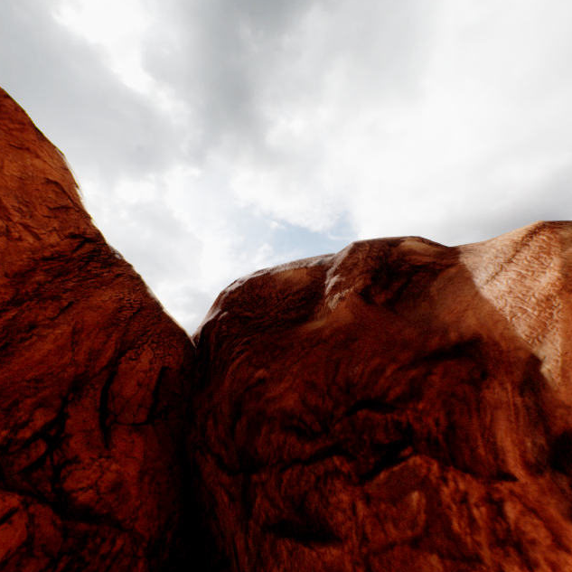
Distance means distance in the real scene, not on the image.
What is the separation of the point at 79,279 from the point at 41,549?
680 centimetres

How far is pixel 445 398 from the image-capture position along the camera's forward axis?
18.2 feet

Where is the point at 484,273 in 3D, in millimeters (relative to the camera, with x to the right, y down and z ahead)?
(4561, -283, 6658)

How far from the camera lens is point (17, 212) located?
844 cm

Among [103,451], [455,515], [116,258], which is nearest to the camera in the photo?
[455,515]

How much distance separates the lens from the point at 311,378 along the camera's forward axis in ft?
24.5

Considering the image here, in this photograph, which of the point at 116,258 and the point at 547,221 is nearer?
the point at 547,221

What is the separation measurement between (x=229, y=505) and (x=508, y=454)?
6.81 meters

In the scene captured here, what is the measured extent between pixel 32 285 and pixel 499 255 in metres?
12.2

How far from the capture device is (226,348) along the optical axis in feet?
36.7

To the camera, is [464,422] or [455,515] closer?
[455,515]

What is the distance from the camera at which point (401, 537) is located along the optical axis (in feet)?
15.6

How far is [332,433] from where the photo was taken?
629 centimetres

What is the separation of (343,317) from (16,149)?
11.5 metres

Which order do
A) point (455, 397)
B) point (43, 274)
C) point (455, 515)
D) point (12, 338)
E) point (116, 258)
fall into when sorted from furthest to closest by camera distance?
point (116, 258) → point (43, 274) → point (12, 338) → point (455, 397) → point (455, 515)

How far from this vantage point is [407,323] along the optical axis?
7.43 m

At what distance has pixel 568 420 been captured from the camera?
410 centimetres

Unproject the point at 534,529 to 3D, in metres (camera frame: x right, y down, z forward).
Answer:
(3.28, 3.22, 3.85)

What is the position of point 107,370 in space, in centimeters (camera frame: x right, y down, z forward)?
(-543, 258, 875)

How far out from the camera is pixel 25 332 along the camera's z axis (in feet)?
24.2

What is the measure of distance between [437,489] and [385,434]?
44.1 inches

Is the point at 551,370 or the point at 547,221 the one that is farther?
the point at 547,221

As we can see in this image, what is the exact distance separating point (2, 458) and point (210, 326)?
725 cm
